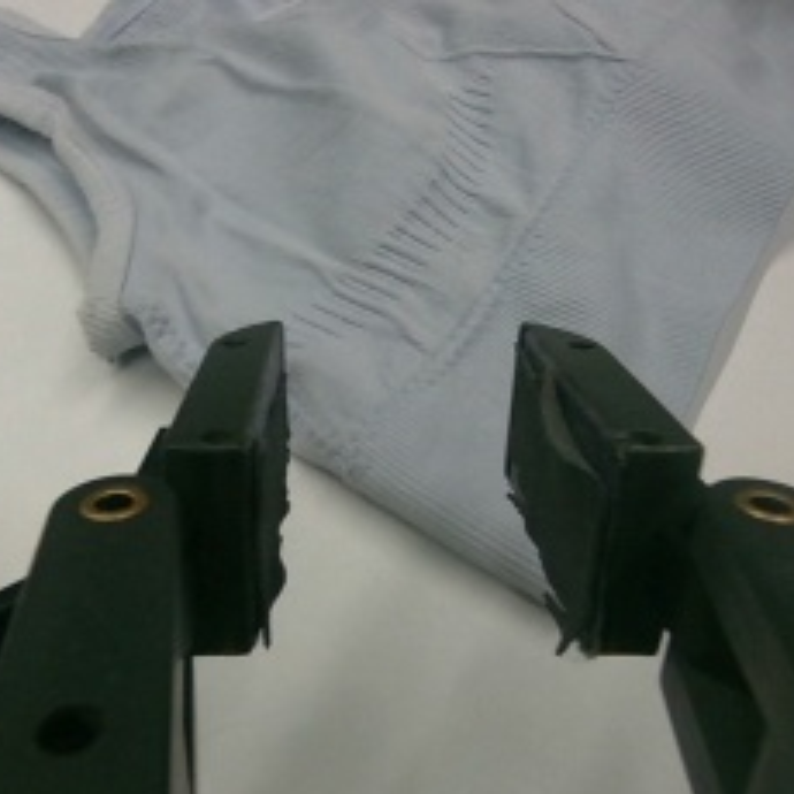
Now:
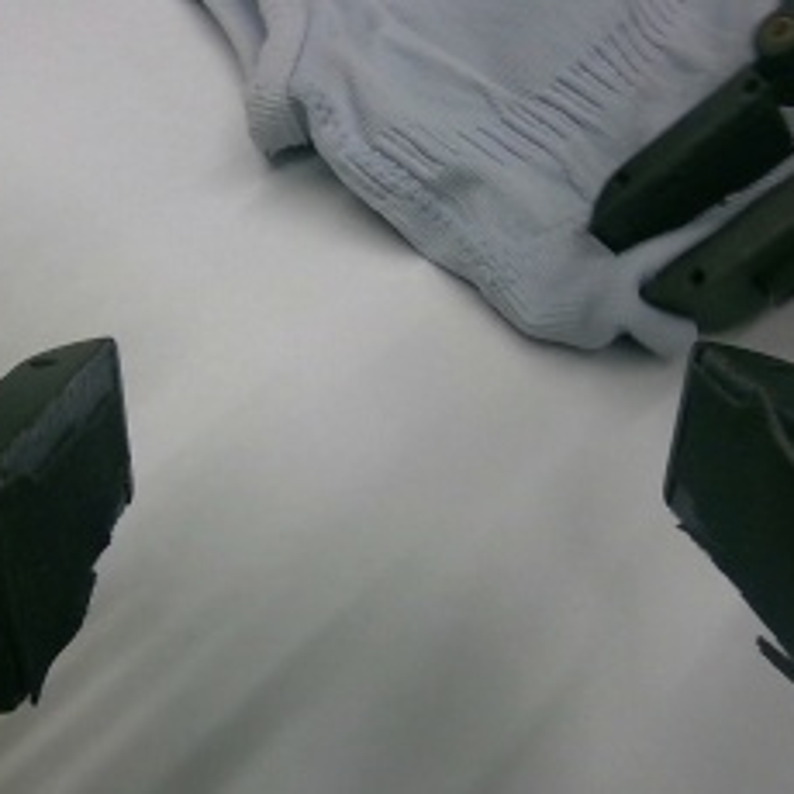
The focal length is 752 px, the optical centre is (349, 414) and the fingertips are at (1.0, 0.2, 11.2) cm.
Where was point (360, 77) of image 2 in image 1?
[191, 279]
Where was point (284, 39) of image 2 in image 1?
[113, 247]
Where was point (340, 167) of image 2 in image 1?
[180, 376]
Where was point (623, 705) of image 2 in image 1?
out of view
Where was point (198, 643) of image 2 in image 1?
out of view
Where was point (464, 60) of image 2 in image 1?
[292, 233]
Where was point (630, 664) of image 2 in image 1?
out of view
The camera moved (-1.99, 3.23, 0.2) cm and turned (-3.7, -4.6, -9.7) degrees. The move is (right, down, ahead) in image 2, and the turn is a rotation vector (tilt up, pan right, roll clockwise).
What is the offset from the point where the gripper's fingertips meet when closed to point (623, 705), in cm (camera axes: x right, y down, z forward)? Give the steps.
In image 1: out of view, so can't triangulate
Estimated depth ≈ 12.0 cm
Right of the camera = (x - centre x) × depth / focal length = (623 - 349) × 12.0 / 752 = 4.4 cm
Down from the camera = (y - centre y) × depth / focal length = (705 - 414) × 12.0 / 752 = 4.6 cm
Offset = (right, down, depth) - fingertips = (4.4, 4.6, 12.0) - (1.0, 0.2, 11.2) = (3.4, 4.4, 0.8) cm
Would the fingertips close on that exact spot? no
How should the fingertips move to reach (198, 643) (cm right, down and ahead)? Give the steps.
In image 1: out of view, so can't triangulate
Estimated depth ≈ 13.0 cm
Right of the camera = (x - centre x) × depth / focal length = (198 - 349) × 13.0 / 752 = -2.6 cm
Down from the camera = (y - centre y) × depth / focal length = (643 - 414) × 13.0 / 752 = 4.0 cm
Offset = (right, down, depth) - fingertips = (-2.6, 4.0, 13.0) - (1.0, 0.2, 11.2) = (-3.6, 3.8, 1.8) cm
Would the fingertips close on that exact spot? no
